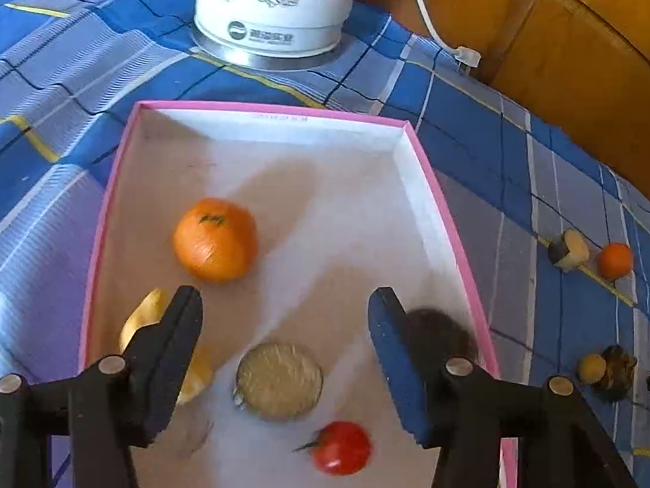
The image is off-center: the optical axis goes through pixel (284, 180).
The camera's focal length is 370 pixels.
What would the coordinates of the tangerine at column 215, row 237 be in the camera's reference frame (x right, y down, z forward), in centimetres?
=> (-3.0, 1.8, 16.1)
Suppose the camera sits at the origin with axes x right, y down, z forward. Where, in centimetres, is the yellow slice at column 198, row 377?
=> (-3.5, 7.4, 13.5)
